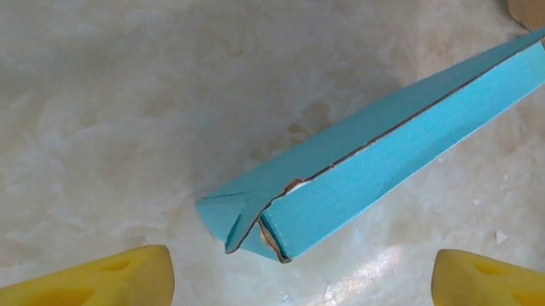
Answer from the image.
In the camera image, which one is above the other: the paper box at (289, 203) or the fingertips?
In the camera image, the paper box at (289, 203) is above the fingertips.
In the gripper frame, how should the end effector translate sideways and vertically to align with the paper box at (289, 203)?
It's 5 mm to the left and 22 mm down in the gripper's frame.
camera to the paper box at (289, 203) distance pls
The depth is 151 mm.
